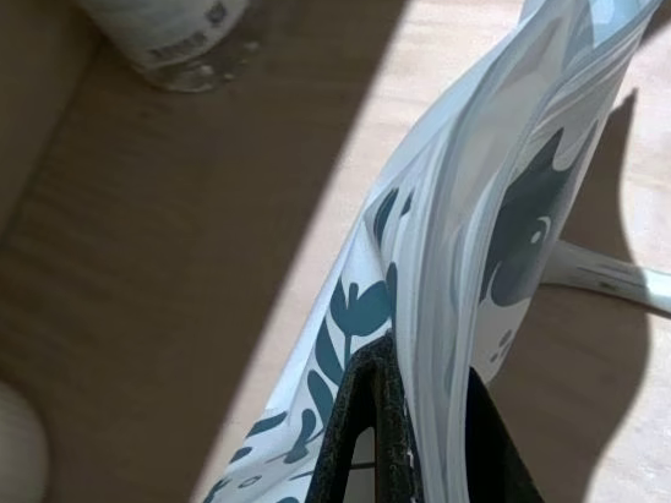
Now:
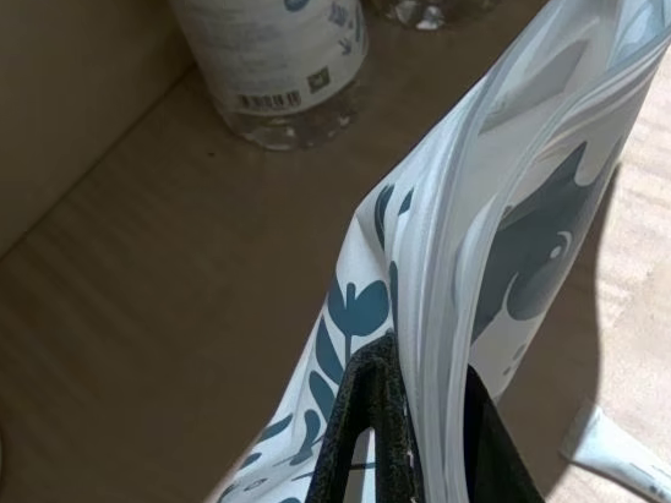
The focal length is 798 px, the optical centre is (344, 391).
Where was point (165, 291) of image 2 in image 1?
[141, 248]
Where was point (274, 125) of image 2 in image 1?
[191, 68]
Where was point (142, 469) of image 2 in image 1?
[167, 404]
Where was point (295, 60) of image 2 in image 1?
[189, 2]
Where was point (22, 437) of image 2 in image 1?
[57, 409]
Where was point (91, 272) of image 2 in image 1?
[71, 251]
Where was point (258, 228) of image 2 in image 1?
[205, 166]
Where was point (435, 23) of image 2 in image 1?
out of view
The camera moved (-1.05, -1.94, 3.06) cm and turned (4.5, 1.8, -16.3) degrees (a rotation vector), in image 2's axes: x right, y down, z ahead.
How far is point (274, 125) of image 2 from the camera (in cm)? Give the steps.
Match in image 1: (191, 68)
Lens distortion: small
Without the rotation = (191, 68) rotated by (-4.5, -1.8, 16.3) degrees = (256, 104)
Parallax in y = 104 - 125 = -21 px
Pixels from centre = 104 - 391 = -287 px
Depth = (focal length * move down - pixels from centre * move ahead) / parallax = (798 * (-1.94) - (-287) * 3.06) / (-21) = (-1548.12 - (-878.22)) / (-21) = -669.9 / (-21) = 31.9 cm
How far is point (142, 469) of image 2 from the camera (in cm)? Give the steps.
Match in image 1: (167, 404)
Lens distortion: small
Without the rotation = (167, 404) rotated by (-4.5, -1.8, 16.3) degrees = (135, 412)
Parallax in y = 412 - 469 = -57 px
Pixels from centre = 412 - 391 = 21 px
Depth = (focal length * move down - pixels from centre * move ahead) / parallax = (798 * (-1.94) - 21 * 3.06) / (-57) = (-1548.12 - 64.26) / (-57) = -1612.38 / (-57) = 28.3 cm
